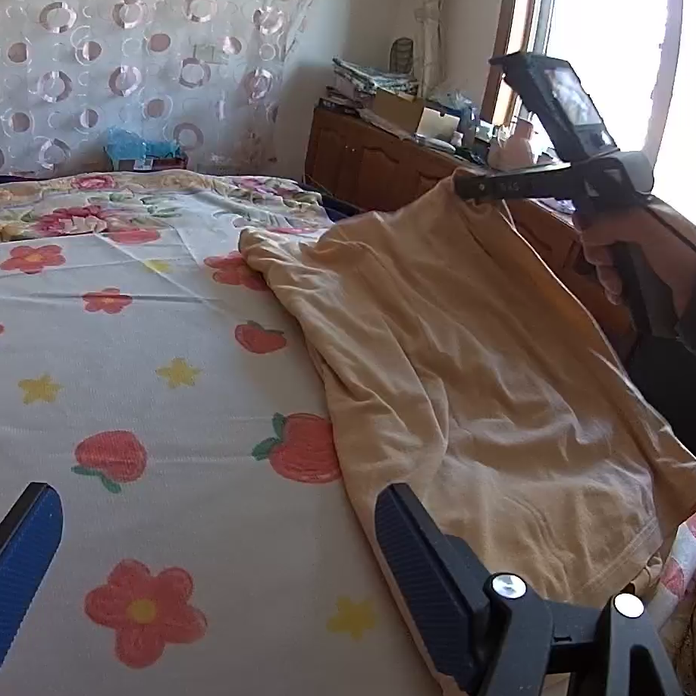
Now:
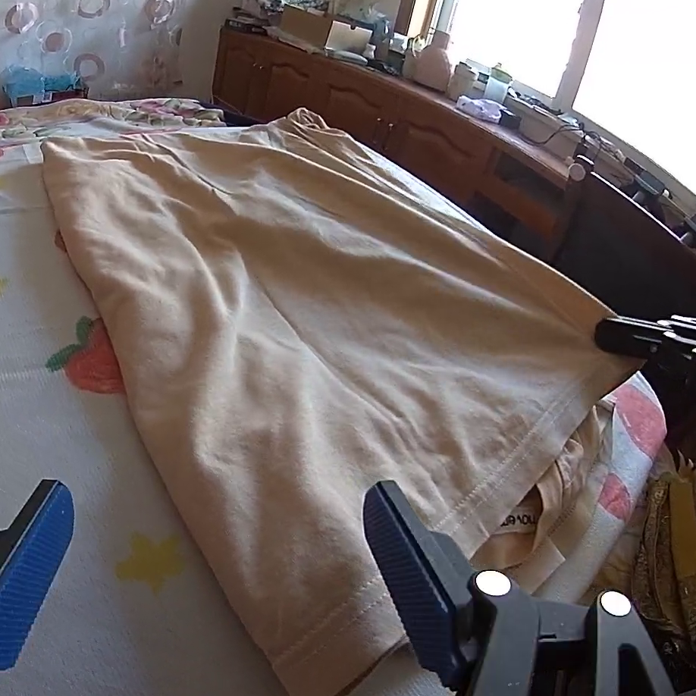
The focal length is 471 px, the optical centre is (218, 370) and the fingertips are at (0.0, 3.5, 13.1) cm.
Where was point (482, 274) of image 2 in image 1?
[599, 404]
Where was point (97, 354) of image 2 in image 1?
[293, 448]
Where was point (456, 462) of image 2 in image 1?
[579, 560]
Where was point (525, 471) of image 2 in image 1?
[620, 575]
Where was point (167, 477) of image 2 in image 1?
[379, 553]
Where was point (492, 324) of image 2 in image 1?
[608, 451]
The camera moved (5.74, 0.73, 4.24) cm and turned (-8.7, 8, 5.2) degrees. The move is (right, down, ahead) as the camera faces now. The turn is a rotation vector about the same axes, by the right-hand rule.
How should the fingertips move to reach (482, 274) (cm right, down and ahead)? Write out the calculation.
Same point in image 1: (599, 404)
Lens distortion: too large to triangulate
Depth ≈ 22.0 cm
Right of the camera ≈ 14.2 cm
Down from the camera ≈ -5.1 cm
Offset = (right, down, depth) - fingertips = (14.2, -5.1, 22.0) - (0.0, 3.5, 13.1) = (14.2, -8.6, 8.9) cm
Would the fingertips close on that exact spot? no
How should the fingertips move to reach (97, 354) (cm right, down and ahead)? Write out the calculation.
Same point in image 1: (293, 448)
Lens distortion: small
With the camera's turn undone = (293, 448) rotated by (8.7, -8, -5.2) degrees = (229, 371)
Disparity in x = 229 - 97 = 132 px
Pixels from centre = 229 - 218 = 11 px
Depth = (focal length * move right - pixels from centre * move ahead) / disparity = (471 * 5.74 - 11 * 4.24) / 132 = (2703.54 - 46.64) / 132 = 2656.9 / 132 = 20.1 cm
Right of the camera = (x - centre x) * depth / focal length = (97 - 218) * 20.1 / 471 = -5.2 cm
Down from the camera = (y - centre y) * depth / focal length = (354 - 370) * 20.1 / 471 = -0.7 cm
Offset = (right, down, depth) - fingertips = (-5.2, -0.7, 20.1) - (0.0, 3.5, 13.1) = (-5.2, -4.2, 7.0) cm
Would the fingertips close on that exact spot? no
